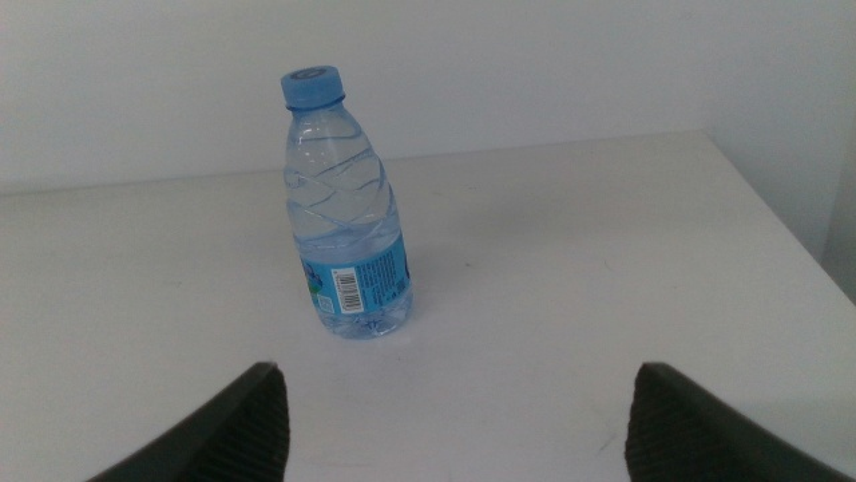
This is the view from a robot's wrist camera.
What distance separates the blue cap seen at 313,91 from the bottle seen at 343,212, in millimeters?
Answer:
67 mm
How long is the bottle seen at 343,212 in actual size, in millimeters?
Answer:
167 mm
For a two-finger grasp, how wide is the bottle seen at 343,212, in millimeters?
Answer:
61 mm
